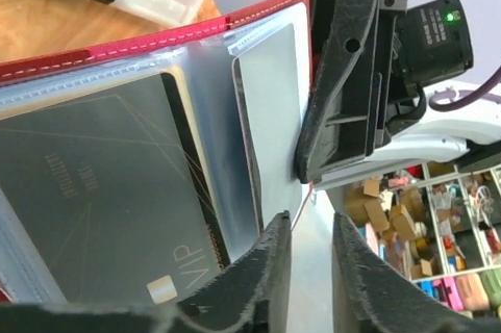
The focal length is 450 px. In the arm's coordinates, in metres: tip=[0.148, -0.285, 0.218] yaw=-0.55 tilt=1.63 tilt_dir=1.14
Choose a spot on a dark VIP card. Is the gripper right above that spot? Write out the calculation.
Dark VIP card: at (84, 195)
Going straight down, the gripper lands at: (172, 261)
Offset right in the image ≈ -0.042 m
Offset up in the image ≈ -0.002 m
Image right, in the arm's axes = (cos(yaw), sin(yaw)) = (cos(-0.55), sin(-0.55)) = (0.853, -0.523)
Image up, in the arm's axes = (-sin(yaw), cos(yaw)) = (0.523, 0.853)
Move = offset right × image right + offset up × image up = -0.042 × (0.853, -0.523) + (-0.002) × (0.523, 0.853) = (-0.037, 0.020) m
Goal = tip + move = (0.148, -0.285) + (-0.037, 0.020) = (0.111, -0.265) m
Distance to move = √((-0.037)² + 0.020²) = 0.042 m
Lined up (within 0.02 m)? 0.042 ≥ 0.02, so no
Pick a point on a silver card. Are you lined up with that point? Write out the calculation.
Silver card: at (268, 110)
Going straight down, the gripper lands at: (172, 261)
Offset right in the image ≈ -0.014 m (measured in the arm's xy plane; from this camera angle, the point appears right of the landing spot)
Offset up in the image ≈ 0.051 m
Image right, in the arm's axes = (cos(yaw), sin(yaw)) = (cos(-0.55), sin(-0.55)) = (0.853, -0.523)
Image up, in the arm's axes = (-sin(yaw), cos(yaw)) = (0.523, 0.853)
Move = offset right × image right + offset up × image up = -0.014 × (0.853, -0.523) + 0.051 × (0.523, 0.853) = (0.015, 0.051) m
Goal = tip + move = (0.148, -0.285) + (0.015, 0.051) = (0.163, -0.234) m
Distance to move = √(0.015² + 0.051²) = 0.053 m
Lined up (within 0.02 m)? 0.053 ≥ 0.02, so no
